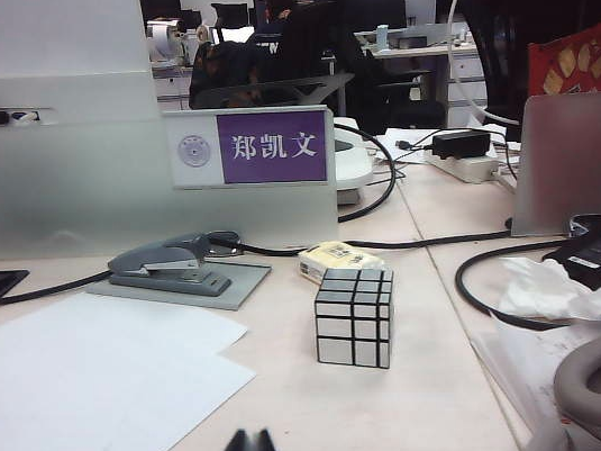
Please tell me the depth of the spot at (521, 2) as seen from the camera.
689 mm
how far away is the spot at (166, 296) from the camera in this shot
523 mm
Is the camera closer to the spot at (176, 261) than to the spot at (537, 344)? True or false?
False
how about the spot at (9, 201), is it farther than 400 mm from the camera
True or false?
True
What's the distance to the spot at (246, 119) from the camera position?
562 mm
